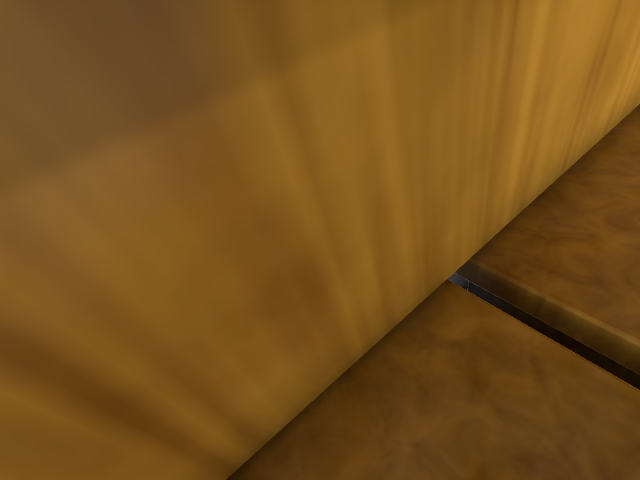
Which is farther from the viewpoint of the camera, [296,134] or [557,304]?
[557,304]

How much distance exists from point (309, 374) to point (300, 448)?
1.47 inches

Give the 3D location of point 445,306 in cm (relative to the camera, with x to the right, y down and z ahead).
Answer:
(8.1, 4.3, 19.7)

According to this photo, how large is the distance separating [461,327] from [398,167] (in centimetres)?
11.1

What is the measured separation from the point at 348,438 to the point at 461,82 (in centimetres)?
17.8

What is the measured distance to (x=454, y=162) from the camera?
158 mm

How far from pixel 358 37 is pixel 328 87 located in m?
0.018

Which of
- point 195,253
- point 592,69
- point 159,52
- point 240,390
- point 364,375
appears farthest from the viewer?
point 592,69

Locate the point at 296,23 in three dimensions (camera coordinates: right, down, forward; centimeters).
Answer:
(-0.6, -5.9, 8.4)

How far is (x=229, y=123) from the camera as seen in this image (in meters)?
0.085

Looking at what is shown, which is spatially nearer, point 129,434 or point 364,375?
point 129,434

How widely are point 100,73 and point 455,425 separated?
18.8 cm

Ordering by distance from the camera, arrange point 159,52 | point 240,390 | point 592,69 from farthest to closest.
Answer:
point 592,69 → point 240,390 → point 159,52

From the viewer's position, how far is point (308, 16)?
0.279 feet

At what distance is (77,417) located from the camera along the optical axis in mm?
95

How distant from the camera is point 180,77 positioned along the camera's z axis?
0.074 metres

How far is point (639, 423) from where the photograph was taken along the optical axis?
133 millimetres

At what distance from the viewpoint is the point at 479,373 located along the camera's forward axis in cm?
16.3

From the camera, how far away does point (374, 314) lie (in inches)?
6.88

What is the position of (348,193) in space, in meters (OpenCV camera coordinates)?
(0.011, -0.019, 0.123)

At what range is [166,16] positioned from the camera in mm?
68

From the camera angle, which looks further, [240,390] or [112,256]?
[240,390]

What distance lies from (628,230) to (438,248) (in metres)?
0.136
